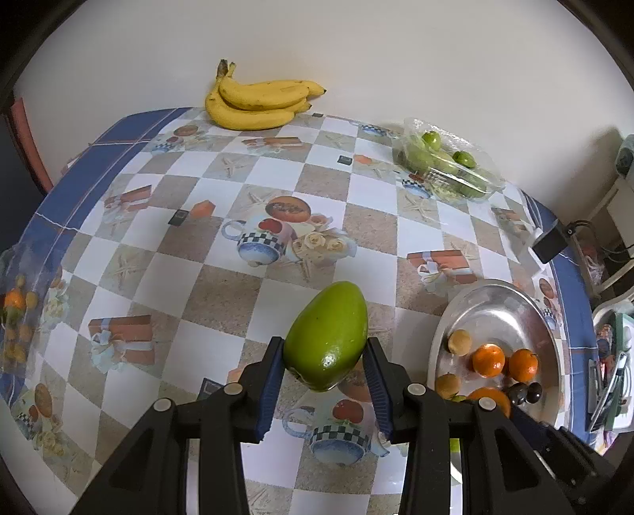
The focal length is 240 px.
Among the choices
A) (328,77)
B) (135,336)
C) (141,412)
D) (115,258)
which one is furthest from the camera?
(328,77)

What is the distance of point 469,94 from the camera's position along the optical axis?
30.4cm

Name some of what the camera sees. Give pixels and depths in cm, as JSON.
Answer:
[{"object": "printed tablecloth", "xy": [277, 190], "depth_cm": 28.8}]

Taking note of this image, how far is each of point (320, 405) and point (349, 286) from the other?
0.390 ft

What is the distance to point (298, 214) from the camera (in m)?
0.274

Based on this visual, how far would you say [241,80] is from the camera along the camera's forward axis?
1.161ft

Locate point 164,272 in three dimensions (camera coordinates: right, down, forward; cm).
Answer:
(-16.6, -0.7, 21.9)

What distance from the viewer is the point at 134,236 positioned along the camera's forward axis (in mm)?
232

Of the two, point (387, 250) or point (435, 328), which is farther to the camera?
point (387, 250)

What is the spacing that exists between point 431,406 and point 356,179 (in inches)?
12.11

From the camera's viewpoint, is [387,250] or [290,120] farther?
[290,120]

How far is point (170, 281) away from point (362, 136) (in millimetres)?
390

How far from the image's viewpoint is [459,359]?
8.53 inches

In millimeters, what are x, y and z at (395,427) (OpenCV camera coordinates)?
(24, 48, 65)

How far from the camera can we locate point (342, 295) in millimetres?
117

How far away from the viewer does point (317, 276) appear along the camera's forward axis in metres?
0.241

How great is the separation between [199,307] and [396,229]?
0.777 feet

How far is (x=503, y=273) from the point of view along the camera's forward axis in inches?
11.22
